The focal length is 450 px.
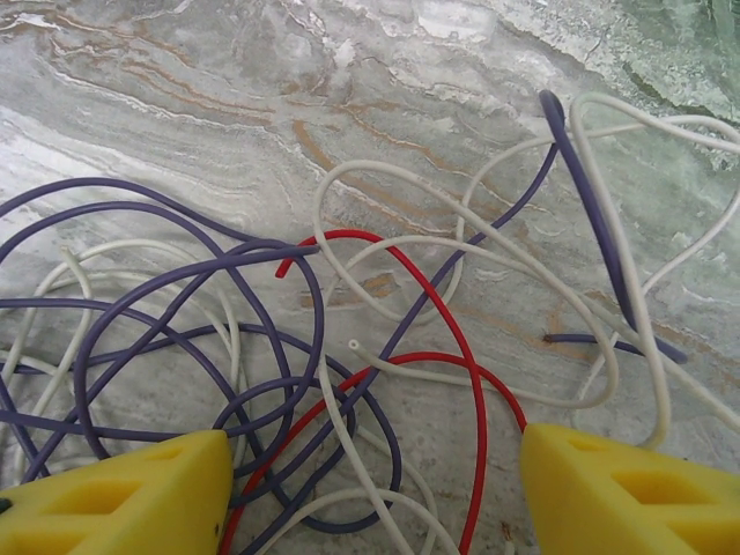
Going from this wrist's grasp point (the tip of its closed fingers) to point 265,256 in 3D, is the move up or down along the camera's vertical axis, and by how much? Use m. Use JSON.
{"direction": "up", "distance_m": 0.040}

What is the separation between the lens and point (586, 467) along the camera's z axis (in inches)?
2.81

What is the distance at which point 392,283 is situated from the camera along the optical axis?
113 millimetres

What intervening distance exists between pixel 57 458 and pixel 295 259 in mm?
66

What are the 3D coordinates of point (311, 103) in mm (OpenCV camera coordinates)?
(-17, -48, 125)

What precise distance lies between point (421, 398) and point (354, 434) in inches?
0.69

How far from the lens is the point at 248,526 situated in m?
0.096

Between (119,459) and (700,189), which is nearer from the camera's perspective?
(119,459)

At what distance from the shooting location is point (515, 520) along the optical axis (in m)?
0.101

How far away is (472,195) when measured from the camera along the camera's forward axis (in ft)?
0.400

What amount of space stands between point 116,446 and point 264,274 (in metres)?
0.049

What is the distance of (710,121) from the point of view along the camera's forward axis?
5.39 inches

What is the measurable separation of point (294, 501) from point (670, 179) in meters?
0.133

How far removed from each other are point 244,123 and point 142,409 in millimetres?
76

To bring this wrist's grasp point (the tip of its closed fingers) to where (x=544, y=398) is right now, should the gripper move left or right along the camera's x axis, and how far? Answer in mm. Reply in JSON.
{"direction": "right", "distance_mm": 41}

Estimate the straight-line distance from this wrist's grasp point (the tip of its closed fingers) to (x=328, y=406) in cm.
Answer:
1.4

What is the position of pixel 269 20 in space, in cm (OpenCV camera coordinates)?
(-3.0, -7.5, 13.1)

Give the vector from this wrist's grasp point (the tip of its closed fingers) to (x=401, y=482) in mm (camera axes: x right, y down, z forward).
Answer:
(6, 11, 8)

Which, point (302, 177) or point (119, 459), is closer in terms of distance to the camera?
point (119, 459)

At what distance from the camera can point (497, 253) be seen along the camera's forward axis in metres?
0.118

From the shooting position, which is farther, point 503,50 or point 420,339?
point 503,50

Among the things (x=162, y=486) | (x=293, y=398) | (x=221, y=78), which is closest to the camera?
(x=162, y=486)

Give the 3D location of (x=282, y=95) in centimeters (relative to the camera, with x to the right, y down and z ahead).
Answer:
(-2.5, -5.1, 12.4)

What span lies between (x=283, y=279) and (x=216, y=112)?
0.165 ft

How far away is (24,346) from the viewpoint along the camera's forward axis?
100 millimetres

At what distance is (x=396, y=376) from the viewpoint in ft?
0.352

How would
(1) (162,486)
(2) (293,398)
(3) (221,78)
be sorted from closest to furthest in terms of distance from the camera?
(1) (162,486)
(2) (293,398)
(3) (221,78)
